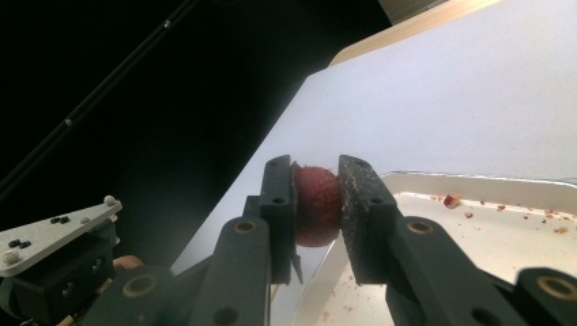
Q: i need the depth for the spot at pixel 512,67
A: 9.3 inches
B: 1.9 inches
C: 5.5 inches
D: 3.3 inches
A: A
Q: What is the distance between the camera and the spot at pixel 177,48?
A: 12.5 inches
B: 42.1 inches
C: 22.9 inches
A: B
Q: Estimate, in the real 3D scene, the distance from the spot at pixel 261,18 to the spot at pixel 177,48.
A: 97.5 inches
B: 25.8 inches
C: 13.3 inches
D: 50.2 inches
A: C
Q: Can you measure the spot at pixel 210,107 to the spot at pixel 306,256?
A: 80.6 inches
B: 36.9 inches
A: B
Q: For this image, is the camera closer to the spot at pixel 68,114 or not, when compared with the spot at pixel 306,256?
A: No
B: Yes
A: A
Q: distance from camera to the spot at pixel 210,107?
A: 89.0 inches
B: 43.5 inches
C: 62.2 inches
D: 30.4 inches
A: B
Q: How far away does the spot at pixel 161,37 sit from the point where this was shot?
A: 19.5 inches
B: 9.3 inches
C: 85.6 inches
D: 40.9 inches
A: D
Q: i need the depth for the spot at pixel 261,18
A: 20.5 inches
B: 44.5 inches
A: B
